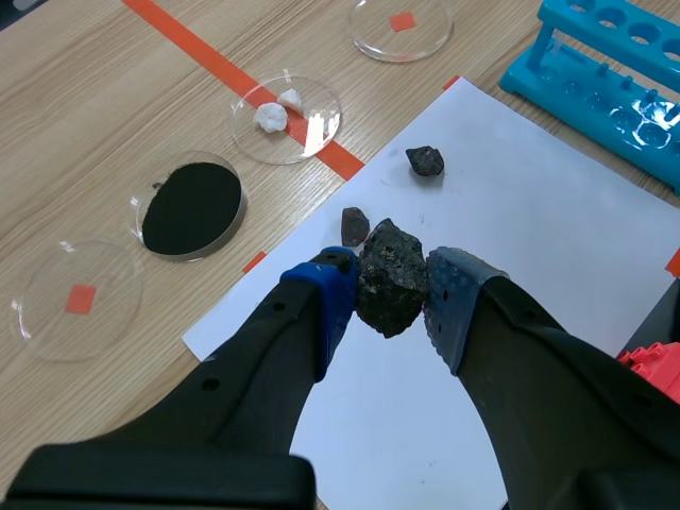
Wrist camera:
* **point-to-point distance the white paper at pixel [393, 438]–the dark grey mineral at pixel [355, 228]:** 13.1cm
* **the dark grey mineral at pixel [355, 228] depth:** 27.8cm
* **the rough black mineral at pixel [393, 273] width:** 2.2cm
* **the rough black mineral at pixel [393, 273] longest dimension:** 3.8cm
* **range to the rough black mineral at pixel [393, 273]:** 13.3cm
